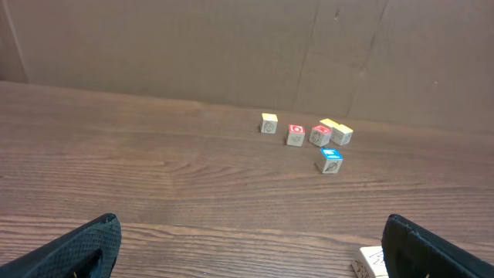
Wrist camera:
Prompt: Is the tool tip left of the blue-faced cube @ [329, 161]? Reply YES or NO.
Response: YES.

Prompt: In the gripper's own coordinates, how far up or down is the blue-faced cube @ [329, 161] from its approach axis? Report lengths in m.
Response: Down by 0.140 m.

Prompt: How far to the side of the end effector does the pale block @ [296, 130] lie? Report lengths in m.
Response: Right by 0.091 m.

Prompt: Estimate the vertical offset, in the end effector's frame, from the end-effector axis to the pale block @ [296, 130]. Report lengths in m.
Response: Down by 0.122 m.

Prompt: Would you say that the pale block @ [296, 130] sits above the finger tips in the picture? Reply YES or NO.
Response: YES.

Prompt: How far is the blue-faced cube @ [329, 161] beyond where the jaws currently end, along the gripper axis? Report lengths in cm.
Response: Roughly 28.0 cm.

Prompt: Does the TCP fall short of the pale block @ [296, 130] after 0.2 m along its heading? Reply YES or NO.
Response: YES.

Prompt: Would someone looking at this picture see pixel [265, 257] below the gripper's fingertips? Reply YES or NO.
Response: YES.

